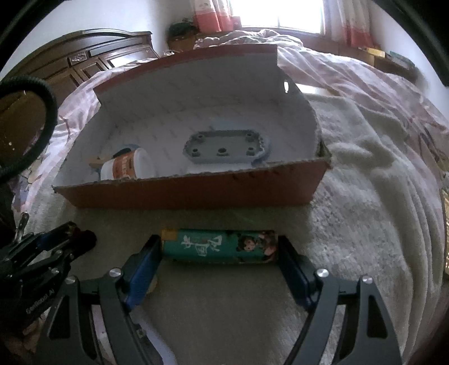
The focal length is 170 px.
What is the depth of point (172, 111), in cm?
23.6
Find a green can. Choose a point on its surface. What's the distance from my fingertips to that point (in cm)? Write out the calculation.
Where the fingertips would meet: pixel (218, 239), depth ≈ 12.9 cm
Green can: pixel (181, 245), depth ≈ 10.8 cm
Forward = object depth − fingertip depth = 10.8 − 12.9 = -2.1 cm
Right of the fingertips ≈ -2.4 cm
Down from the fingertips ≈ -0.1 cm
Total distance = √(forward² + right² + down²) = √((-2.1)² + (-2.4)² + (-0.1)²) = 3.2 cm
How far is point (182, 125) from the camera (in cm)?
21.1
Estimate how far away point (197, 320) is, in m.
0.096
